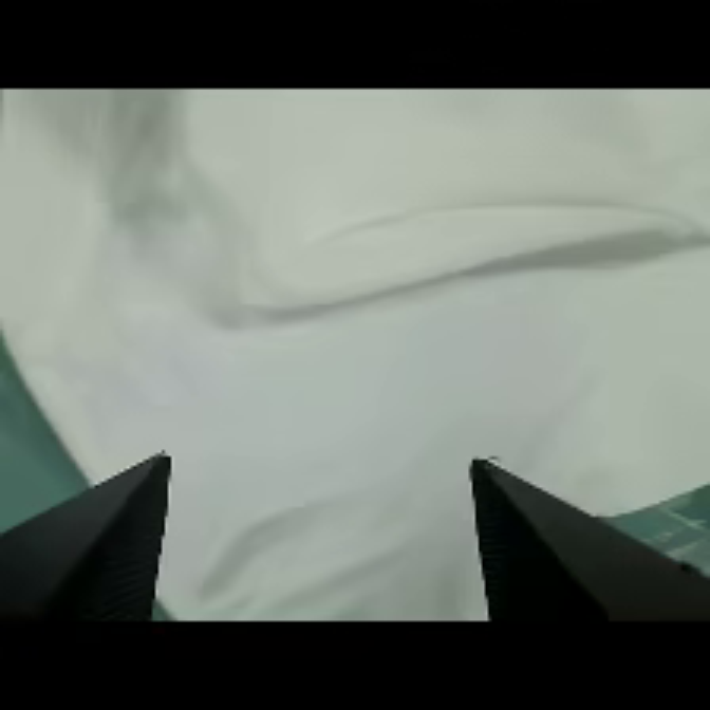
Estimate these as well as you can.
delta depth the surface at (x=217, y=594) vs the surface at (x=283, y=156)? (in centimetres) A rough figure will do. Write numbers in words.
Answer:
Eight centimetres.
Need the farther of the surface at (x=356, y=483) and the surface at (x=204, y=378) from the camera.
Answer:
The surface at (x=356, y=483).
Depth estimate for the surface at (x=118, y=366), please. (in centimetres) A rough figure will do. Write numbers in words.
Answer:
Twenty-three centimetres.
Find the real distance, not the image one, between the surface at (x=356, y=483) and the surface at (x=204, y=378). (in centimetres) A rough figure will do. Write numbers in words.
Answer:
Nine centimetres.
Quick sanity check: the surface at (x=394, y=407) more than 20 centimetres out from the camera?
Answer:
Yes.
what depth is the surface at (x=293, y=160) at
(in centimetres) A rough figure will do. Write numbers in words.
Answer:
Twenty-three centimetres.
